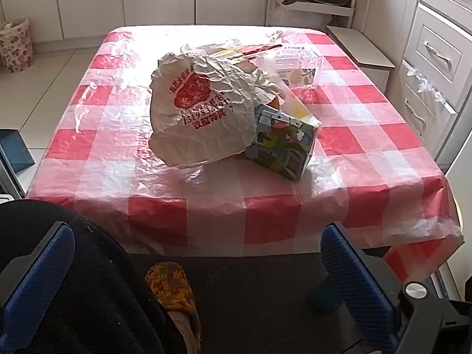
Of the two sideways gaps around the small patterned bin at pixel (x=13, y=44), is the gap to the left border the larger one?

no

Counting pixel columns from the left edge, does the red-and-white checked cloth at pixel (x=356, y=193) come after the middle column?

yes

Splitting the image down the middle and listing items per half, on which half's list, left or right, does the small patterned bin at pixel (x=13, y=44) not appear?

right

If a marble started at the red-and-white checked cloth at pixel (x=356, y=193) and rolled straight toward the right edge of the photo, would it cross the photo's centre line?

no

